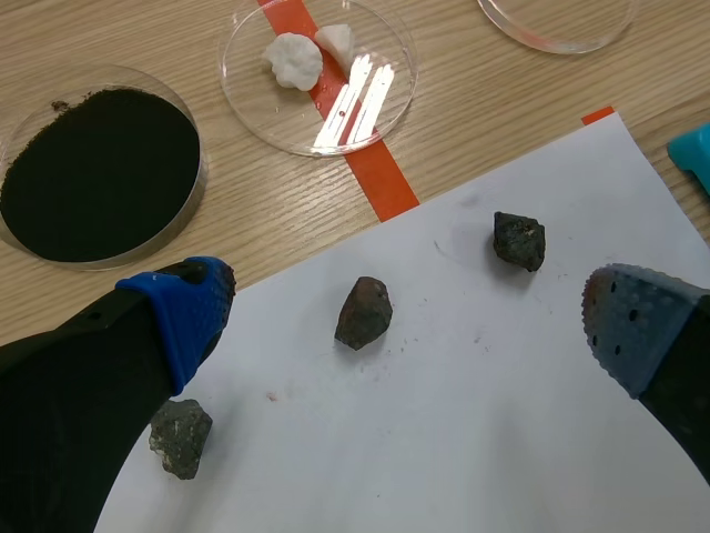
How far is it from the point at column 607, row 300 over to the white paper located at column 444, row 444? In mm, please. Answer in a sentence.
Taking depth into account, the point at column 607, row 300 and the white paper located at column 444, row 444 are 96 millimetres apart.
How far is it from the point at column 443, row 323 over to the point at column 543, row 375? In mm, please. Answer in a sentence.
Taking depth into account, the point at column 443, row 323 and the point at column 543, row 375 are 47 millimetres apart.
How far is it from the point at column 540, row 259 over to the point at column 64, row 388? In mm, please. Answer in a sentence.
Taking depth into account, the point at column 540, row 259 and the point at column 64, row 388 are 167 millimetres apart.
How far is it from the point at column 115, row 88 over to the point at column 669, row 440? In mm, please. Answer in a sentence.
Taking depth into account, the point at column 115, row 88 and the point at column 669, row 440 are 283 millimetres apart.
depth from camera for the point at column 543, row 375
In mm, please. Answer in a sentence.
The z-distance from the camera to the point at column 543, row 375 is 181 millimetres.
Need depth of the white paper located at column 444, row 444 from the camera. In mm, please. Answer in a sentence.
From the lens, the white paper located at column 444, row 444 is about 171 millimetres away.
